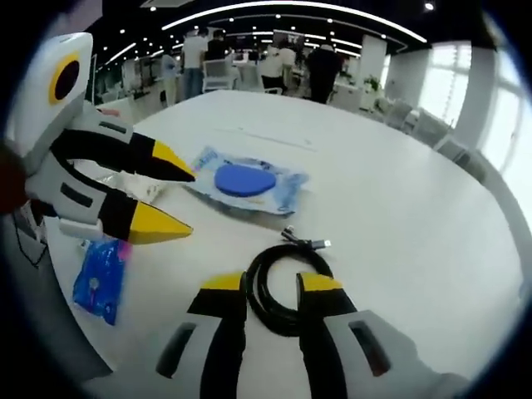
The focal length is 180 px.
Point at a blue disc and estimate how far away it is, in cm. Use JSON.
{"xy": [237, 180], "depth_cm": 28.4}
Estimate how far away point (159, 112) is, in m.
0.636
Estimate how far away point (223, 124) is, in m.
0.508
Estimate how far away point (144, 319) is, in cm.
12.4
